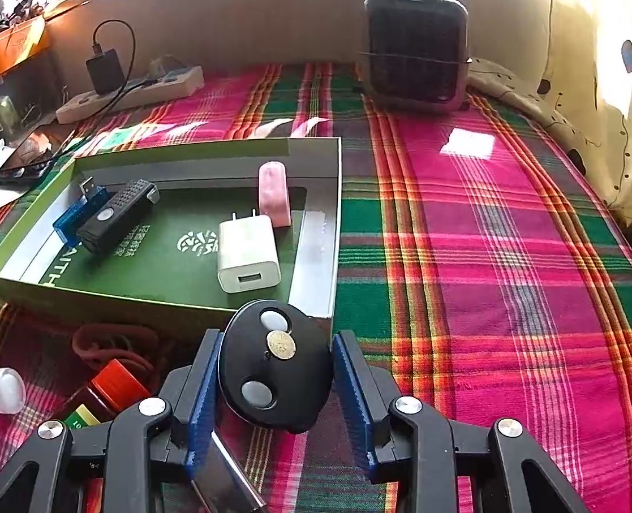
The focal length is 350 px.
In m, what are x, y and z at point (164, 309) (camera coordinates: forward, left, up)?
(0.146, 0.068, -0.024)

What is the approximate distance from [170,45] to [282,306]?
0.576 metres

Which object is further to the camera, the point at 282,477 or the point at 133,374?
the point at 133,374

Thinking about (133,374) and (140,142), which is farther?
(140,142)

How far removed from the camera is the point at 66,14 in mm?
423

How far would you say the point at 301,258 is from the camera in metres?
0.207

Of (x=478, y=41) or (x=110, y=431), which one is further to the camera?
(x=478, y=41)

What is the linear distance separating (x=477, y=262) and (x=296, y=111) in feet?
0.846

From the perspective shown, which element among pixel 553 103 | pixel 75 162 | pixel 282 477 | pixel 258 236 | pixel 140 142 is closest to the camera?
pixel 282 477

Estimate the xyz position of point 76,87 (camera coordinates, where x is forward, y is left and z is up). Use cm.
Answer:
(53.8, 49.1, 35.8)

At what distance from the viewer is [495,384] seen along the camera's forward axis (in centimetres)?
14.8

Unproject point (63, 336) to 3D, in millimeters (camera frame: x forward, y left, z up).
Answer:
(171, 155, -51)

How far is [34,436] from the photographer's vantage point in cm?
5.3

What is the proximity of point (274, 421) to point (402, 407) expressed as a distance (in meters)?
0.041

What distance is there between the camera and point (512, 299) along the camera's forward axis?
0.596 feet

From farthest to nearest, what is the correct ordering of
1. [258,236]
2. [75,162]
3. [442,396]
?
1. [75,162]
2. [258,236]
3. [442,396]

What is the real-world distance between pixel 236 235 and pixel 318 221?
59 mm

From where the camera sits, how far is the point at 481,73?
40.7cm

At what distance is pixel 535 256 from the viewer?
0.203 meters

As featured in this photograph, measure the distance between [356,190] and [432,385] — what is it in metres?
0.153

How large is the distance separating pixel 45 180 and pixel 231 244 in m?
0.300

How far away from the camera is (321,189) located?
0.821ft

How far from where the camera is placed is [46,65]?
47.1 cm
